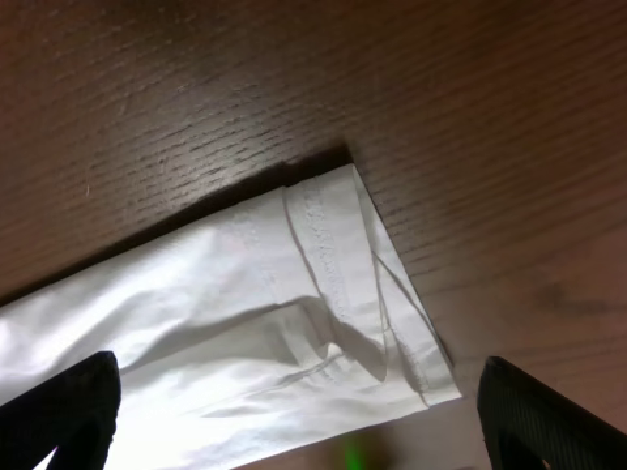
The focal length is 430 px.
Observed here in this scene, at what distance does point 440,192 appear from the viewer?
169 mm

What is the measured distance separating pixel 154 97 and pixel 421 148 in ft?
0.311

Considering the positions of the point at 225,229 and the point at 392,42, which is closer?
the point at 392,42

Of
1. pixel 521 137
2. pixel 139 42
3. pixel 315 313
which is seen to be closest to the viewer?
pixel 139 42

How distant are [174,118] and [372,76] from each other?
68mm

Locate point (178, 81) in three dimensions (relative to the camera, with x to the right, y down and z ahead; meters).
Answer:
(-0.044, -0.050, 0.135)

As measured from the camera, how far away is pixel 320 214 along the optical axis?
0.537 ft

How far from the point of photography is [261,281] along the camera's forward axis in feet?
0.585

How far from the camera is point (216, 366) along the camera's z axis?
8.23 inches

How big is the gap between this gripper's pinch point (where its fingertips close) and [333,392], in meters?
0.147

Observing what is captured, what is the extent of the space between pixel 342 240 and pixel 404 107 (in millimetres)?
55

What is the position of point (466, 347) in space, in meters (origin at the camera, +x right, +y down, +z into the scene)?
(0.081, 0.060, 0.226)

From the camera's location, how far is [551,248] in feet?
0.626

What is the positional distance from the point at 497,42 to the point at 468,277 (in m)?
0.101

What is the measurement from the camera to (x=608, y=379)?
0.254 meters

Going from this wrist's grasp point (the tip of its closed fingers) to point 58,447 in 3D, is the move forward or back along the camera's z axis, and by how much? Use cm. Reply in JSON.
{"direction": "back", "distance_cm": 2.0}

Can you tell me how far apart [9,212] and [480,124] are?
0.582 feet

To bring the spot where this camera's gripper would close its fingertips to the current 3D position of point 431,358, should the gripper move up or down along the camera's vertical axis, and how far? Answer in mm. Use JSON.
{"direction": "down", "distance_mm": 30}

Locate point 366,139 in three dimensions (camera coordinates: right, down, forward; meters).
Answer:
(0.019, -0.034, 0.152)

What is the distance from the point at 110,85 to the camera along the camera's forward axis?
0.438 feet

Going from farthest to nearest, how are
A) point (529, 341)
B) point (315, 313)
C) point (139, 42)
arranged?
point (529, 341), point (315, 313), point (139, 42)

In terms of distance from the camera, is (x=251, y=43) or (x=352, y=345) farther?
(x=352, y=345)

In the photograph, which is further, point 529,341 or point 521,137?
point 529,341

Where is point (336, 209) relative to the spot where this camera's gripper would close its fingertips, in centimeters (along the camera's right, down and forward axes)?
(1.2, -4.4, 6.8)

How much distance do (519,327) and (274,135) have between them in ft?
0.529

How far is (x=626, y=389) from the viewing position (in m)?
0.262

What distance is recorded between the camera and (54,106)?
0.444ft
